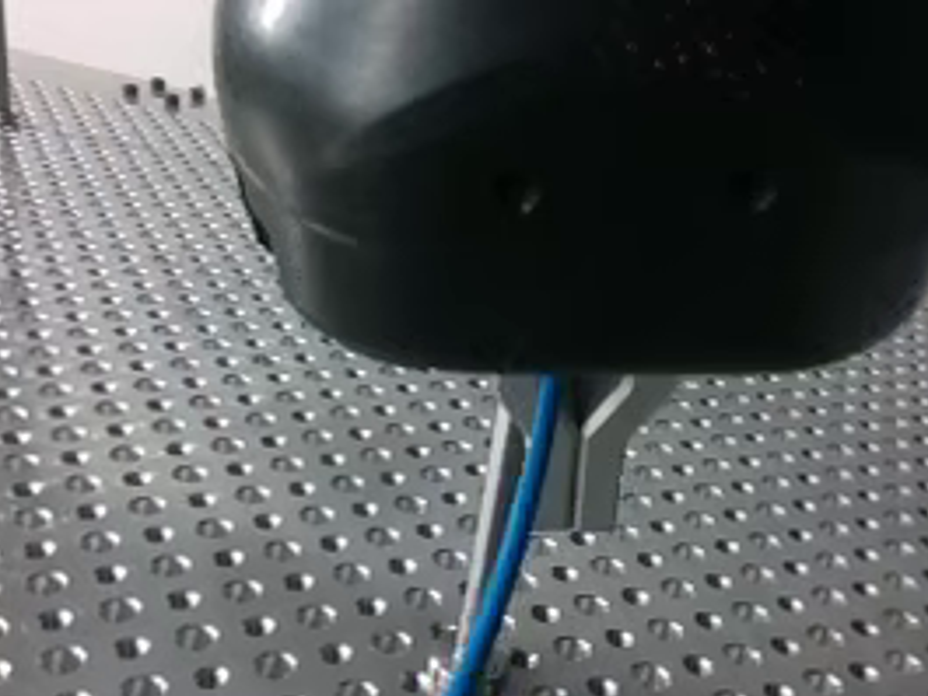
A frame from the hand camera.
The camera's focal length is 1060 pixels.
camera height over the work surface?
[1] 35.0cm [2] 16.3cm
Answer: [2]
